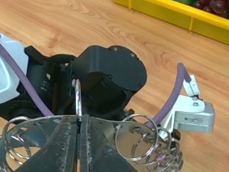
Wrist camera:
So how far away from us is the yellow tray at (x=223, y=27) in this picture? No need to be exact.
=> around 59cm
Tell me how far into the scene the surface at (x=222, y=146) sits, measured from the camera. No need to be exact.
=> around 53cm
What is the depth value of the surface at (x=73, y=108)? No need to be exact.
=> around 38cm
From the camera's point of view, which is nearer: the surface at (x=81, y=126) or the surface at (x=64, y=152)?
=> the surface at (x=64, y=152)
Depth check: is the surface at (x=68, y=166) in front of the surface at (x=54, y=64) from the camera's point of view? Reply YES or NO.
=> YES
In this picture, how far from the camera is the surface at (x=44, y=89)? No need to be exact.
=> around 38cm
